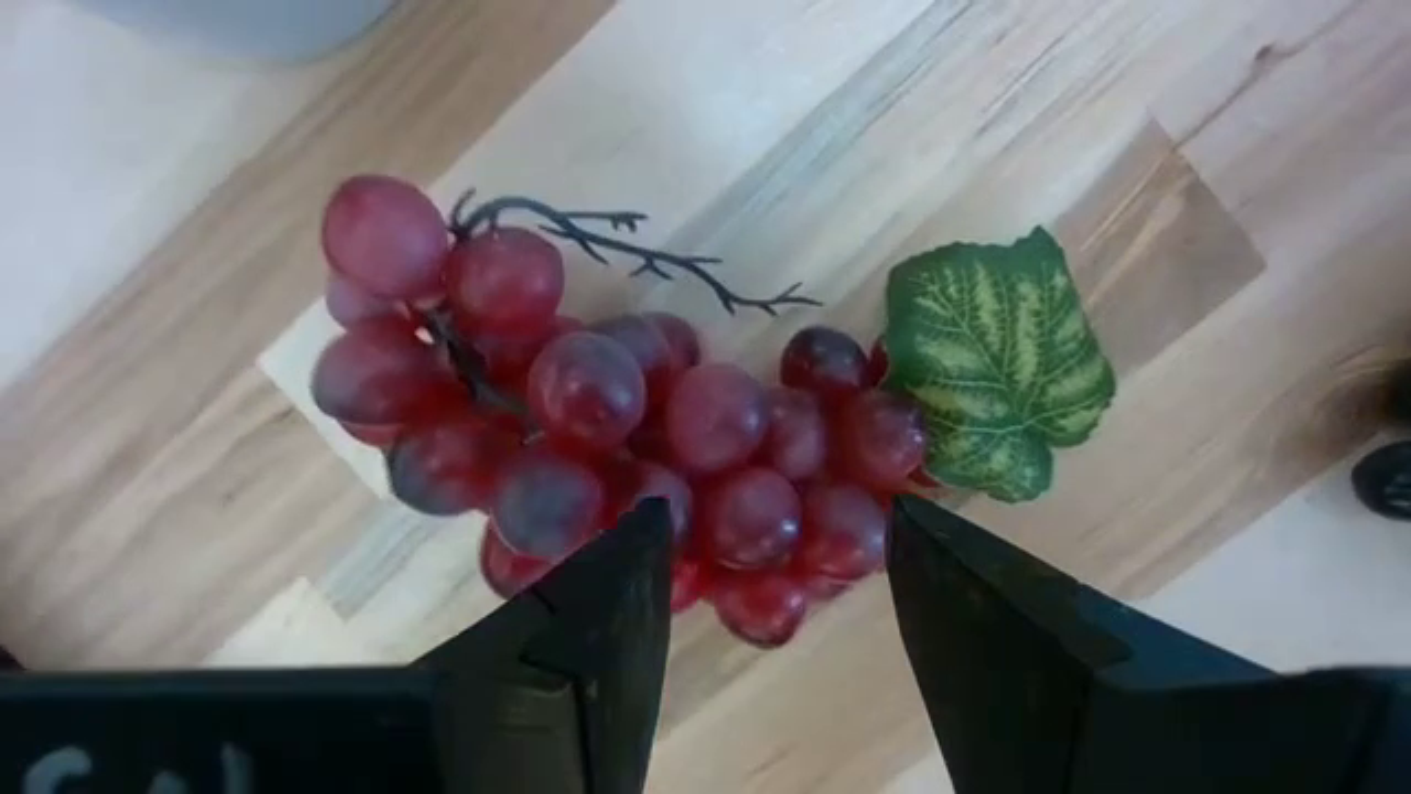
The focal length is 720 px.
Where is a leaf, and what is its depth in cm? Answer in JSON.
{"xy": [997, 356], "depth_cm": 14.1}
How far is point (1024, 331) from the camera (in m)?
0.142
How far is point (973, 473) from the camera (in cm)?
14.3
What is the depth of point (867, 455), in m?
0.134
